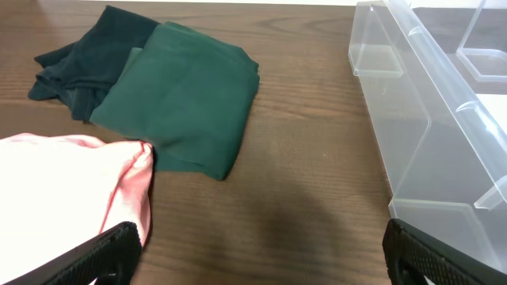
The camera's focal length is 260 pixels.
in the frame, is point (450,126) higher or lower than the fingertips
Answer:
In the frame, point (450,126) appears higher than the fingertips.
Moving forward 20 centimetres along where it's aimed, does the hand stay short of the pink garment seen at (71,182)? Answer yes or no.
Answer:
No.
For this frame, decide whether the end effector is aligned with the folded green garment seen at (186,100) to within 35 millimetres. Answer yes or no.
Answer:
No.
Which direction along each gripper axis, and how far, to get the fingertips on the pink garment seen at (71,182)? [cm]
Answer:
Move 14.2 centimetres to the left, 4.2 centimetres down and 9.3 centimetres forward.
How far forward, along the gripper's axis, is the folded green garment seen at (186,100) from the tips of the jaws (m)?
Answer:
0.166 metres along the approach axis.
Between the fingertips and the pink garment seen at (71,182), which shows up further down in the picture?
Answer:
The fingertips are further down in the picture.
